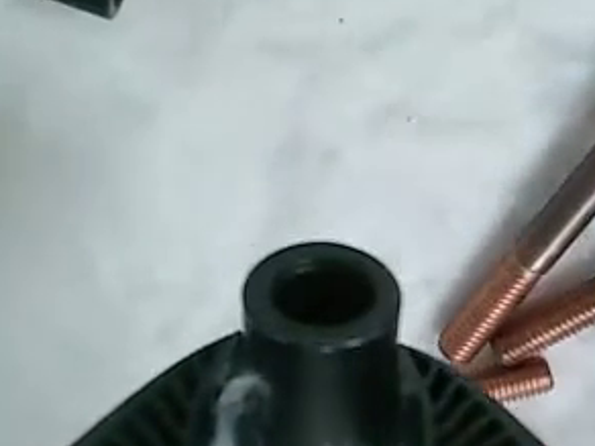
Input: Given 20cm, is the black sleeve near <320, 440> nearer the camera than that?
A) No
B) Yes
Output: B) Yes
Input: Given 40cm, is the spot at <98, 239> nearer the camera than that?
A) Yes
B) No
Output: A) Yes
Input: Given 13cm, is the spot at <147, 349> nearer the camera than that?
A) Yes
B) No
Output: B) No
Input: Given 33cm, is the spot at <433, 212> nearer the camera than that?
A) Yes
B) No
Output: A) Yes
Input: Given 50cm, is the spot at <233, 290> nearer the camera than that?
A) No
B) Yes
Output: B) Yes
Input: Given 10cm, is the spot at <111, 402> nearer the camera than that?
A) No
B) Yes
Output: A) No
